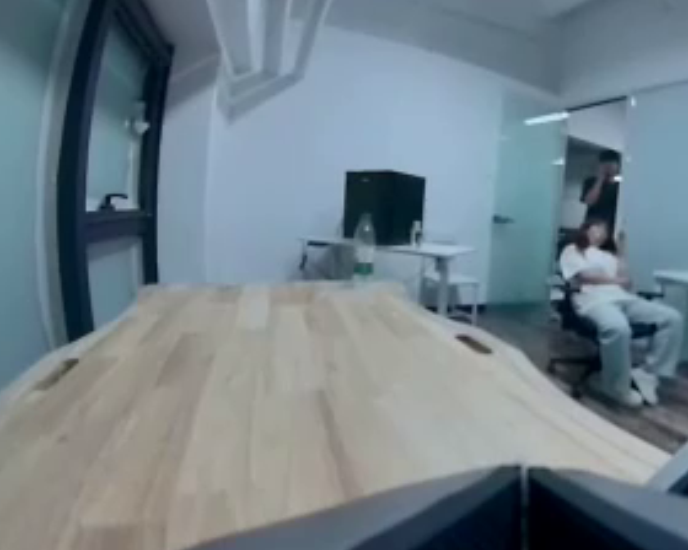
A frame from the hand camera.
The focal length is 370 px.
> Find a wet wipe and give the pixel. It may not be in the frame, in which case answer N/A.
N/A
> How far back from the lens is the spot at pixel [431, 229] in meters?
Around 3.52 m
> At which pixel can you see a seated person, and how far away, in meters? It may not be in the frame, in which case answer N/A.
[610, 298], 1.80 m
